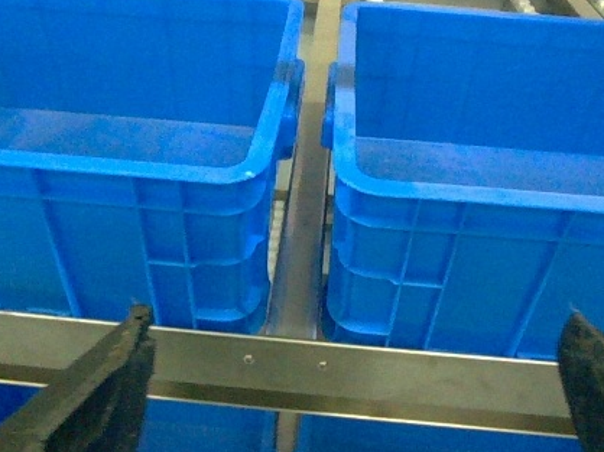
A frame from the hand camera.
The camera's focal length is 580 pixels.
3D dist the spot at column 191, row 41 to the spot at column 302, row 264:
282 mm
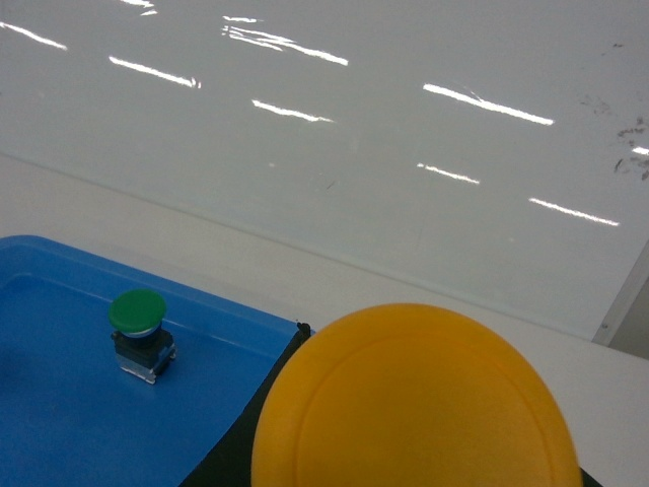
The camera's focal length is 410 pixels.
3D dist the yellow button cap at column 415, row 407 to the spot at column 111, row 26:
542 mm
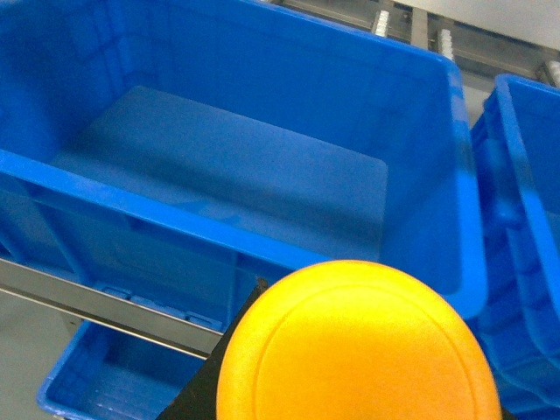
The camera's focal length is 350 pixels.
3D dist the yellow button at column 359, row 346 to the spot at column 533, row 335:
238 mm
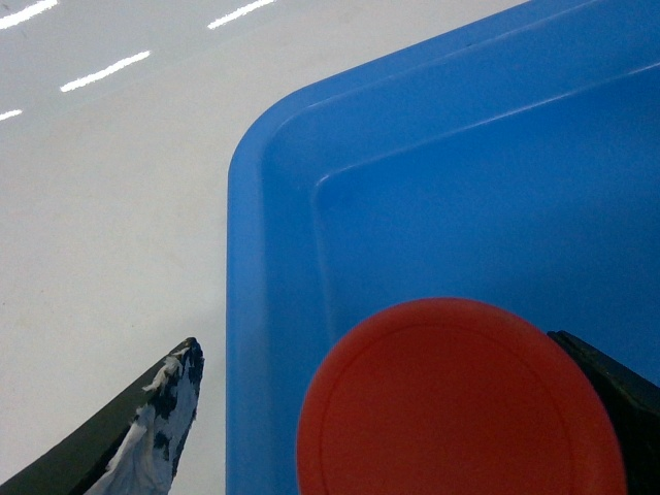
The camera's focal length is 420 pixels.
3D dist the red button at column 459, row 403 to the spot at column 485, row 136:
133 mm
